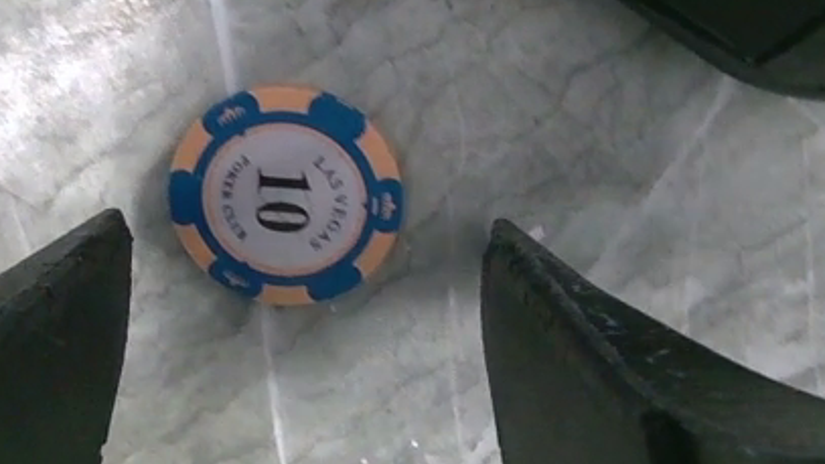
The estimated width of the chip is 4 cm.
